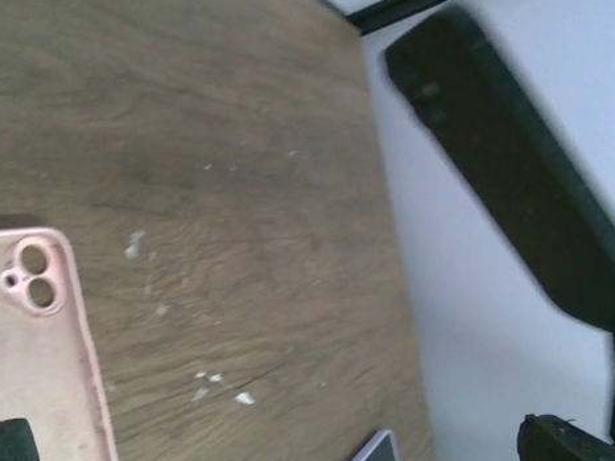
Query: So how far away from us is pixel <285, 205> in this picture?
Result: 50.0 cm.
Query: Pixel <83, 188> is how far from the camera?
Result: 30.0 cm.
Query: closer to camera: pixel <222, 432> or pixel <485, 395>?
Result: Pixel <222, 432>.
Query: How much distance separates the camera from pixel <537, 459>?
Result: 8.8 cm.
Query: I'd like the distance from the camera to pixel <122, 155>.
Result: 33.2 cm.
